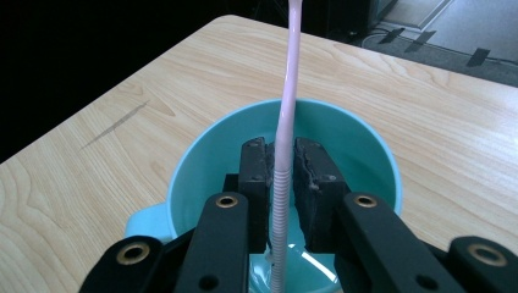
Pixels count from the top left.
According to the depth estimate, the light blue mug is 0.116m from the camera.
